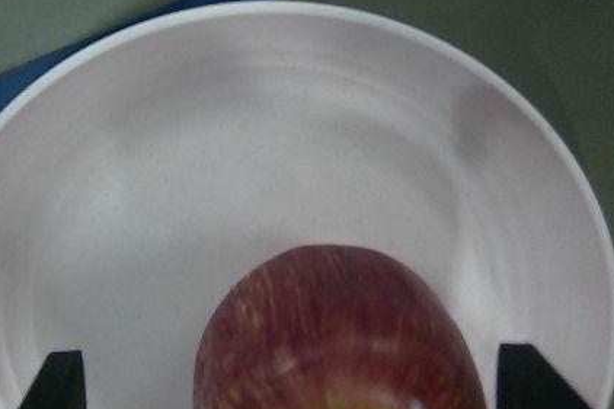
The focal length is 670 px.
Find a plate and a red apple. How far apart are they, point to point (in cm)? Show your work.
Plate: pixel (220, 136), depth ≈ 19.6 cm
Red apple: pixel (333, 360), depth ≈ 14.5 cm
Gap in the image plane ≈ 5.3 cm
Depth gap = 19.6 − 14.5 = 5.1 cm
Total distance = √(gap in the image plane² + depth gap²) = √(5.3² + 5.1²) = 7.4 cm
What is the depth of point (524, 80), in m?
0.198
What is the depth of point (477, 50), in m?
0.196
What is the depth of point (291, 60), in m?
0.182
